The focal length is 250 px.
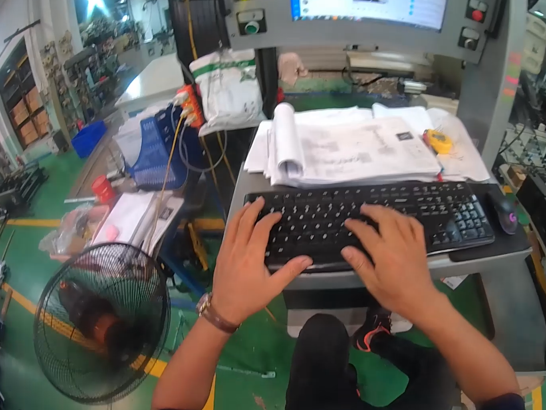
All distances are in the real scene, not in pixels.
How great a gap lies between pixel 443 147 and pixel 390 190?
0.755 feet

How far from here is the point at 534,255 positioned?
23.31 inches

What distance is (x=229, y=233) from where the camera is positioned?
35.4cm

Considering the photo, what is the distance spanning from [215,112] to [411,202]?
59.6 centimetres

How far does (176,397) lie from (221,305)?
20.0cm

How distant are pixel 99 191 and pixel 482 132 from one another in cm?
136.2

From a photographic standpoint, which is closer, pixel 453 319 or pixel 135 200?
pixel 453 319

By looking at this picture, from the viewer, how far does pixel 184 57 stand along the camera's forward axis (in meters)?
0.692

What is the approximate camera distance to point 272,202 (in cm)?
41.0

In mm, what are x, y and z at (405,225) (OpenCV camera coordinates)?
(181, 28, 304)

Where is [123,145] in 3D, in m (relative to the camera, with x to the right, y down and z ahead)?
(-0.635, -0.247, 0.876)

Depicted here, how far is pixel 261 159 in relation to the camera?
50.3 centimetres

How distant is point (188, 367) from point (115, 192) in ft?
3.045

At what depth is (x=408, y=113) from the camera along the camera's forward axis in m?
0.577

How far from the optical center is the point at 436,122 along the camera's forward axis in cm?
53.8

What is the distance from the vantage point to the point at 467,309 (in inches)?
39.42

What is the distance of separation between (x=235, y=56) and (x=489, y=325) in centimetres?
181.5

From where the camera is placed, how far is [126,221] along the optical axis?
807 millimetres

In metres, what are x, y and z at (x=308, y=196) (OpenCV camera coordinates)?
(0.058, -0.015, 0.410)
